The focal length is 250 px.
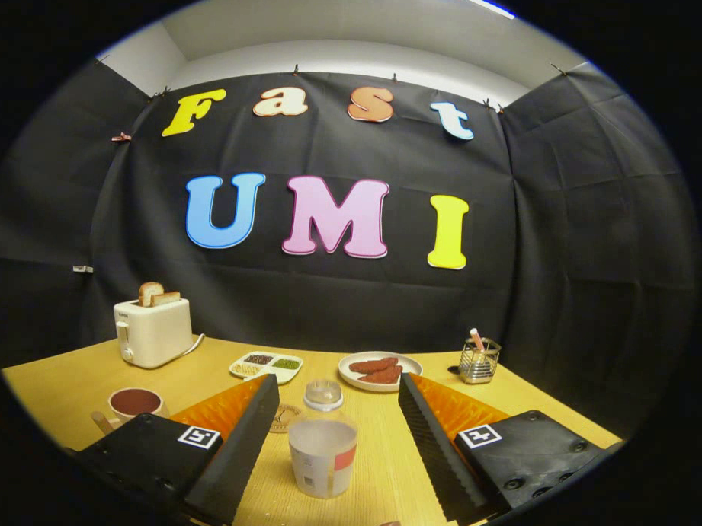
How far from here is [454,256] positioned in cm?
80.9

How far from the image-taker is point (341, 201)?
801mm

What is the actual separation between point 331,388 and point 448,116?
121.4cm

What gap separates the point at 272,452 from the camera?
20.3cm

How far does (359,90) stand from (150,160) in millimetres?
1017

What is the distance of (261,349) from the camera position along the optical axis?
0.60m

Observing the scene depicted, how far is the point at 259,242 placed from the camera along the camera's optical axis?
2.547ft

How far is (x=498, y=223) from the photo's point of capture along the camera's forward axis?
833 millimetres

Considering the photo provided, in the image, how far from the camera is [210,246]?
768 millimetres

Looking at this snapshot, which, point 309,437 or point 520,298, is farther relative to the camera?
point 520,298

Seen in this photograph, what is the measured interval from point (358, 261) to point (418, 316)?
0.29m

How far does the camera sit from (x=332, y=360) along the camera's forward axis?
562 mm

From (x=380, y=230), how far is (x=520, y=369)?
792 millimetres

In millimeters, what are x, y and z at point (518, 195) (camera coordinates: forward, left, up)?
(840, -700, 334)

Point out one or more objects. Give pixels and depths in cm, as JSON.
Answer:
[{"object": "upright bottle", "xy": [322, 447], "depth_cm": 15.0}, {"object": "small square black-and-white marker", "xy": [199, 437], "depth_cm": 5.5}]

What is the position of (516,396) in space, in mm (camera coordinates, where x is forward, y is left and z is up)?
(339, -329, -295)

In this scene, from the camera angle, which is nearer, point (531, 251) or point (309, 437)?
point (309, 437)
